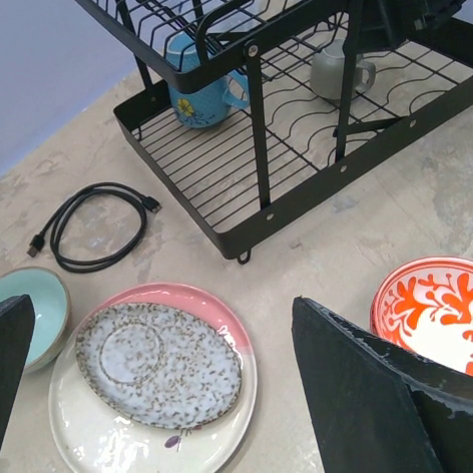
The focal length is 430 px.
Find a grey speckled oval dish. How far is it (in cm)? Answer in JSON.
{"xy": [156, 362], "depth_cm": 42.7}
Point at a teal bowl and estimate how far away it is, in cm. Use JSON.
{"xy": [33, 282], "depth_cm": 47.2}
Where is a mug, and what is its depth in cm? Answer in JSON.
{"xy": [201, 107], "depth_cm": 56.8}
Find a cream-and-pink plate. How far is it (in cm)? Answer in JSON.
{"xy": [103, 442], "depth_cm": 40.0}
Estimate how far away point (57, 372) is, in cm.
44.7
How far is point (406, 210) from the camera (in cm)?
47.3
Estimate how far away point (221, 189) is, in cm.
54.4
